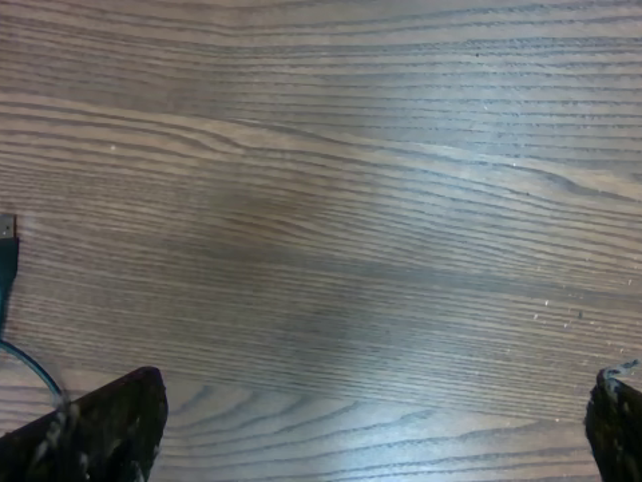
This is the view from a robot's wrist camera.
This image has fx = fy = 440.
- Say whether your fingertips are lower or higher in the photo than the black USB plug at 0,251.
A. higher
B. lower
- B
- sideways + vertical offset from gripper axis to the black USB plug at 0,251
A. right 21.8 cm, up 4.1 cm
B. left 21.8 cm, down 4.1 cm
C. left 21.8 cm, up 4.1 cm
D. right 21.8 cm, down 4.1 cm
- B
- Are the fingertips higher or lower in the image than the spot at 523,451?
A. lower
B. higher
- B
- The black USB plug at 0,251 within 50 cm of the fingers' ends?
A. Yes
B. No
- A
